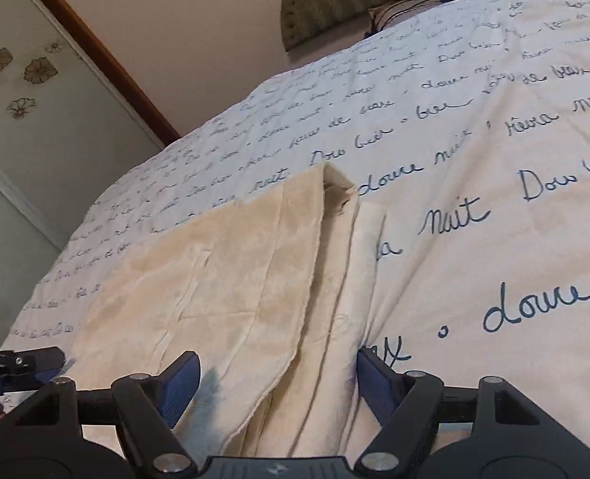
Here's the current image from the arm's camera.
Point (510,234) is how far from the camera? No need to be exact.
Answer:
15 cm
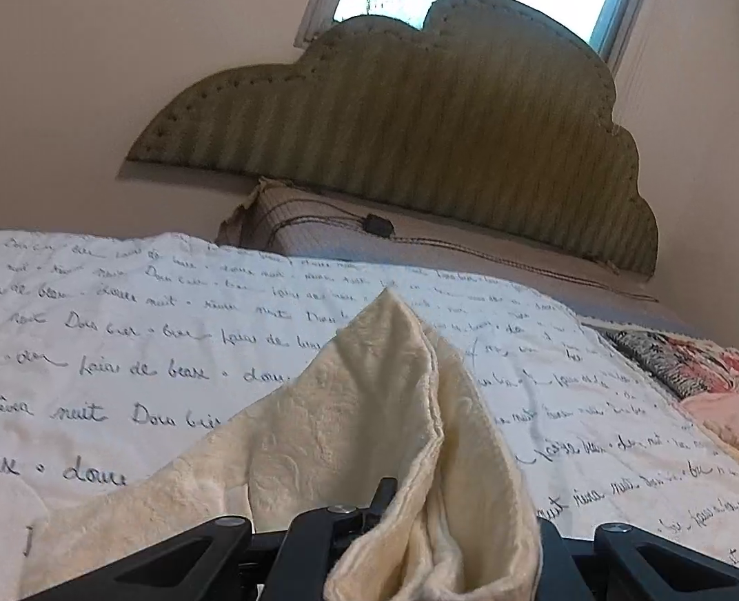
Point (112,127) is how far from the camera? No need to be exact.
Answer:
124 cm
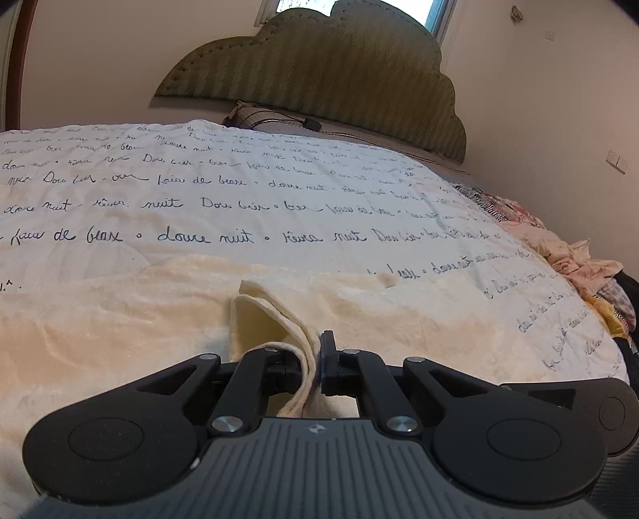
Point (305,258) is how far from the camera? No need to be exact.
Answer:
28 cm
